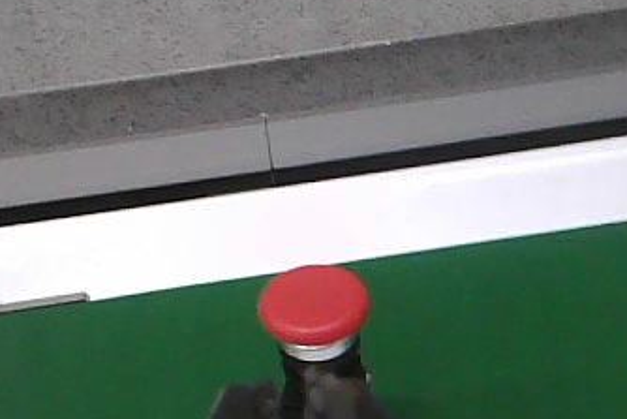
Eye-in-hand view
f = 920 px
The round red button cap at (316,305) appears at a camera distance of 327 millimetres.
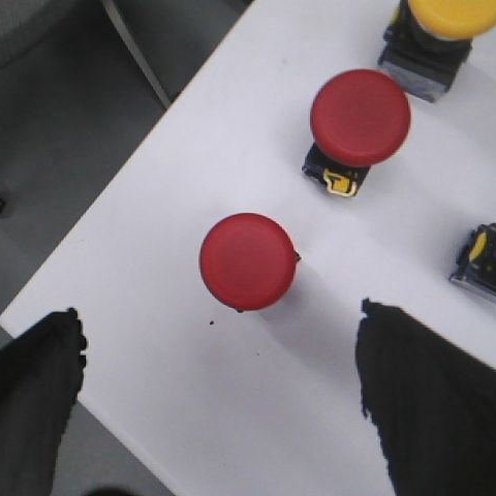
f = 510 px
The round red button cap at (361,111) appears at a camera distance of 197 millimetres.
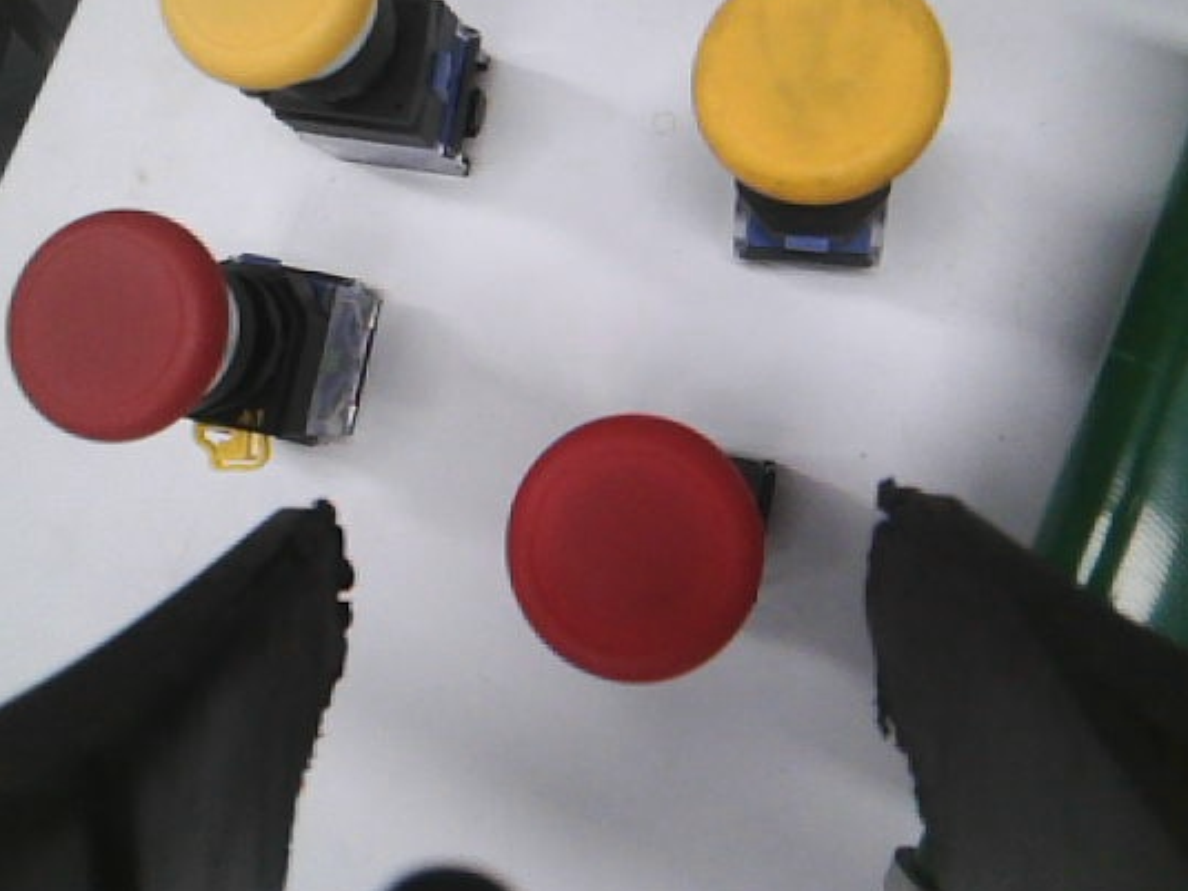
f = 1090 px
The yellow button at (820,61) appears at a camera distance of 163 millimetres.
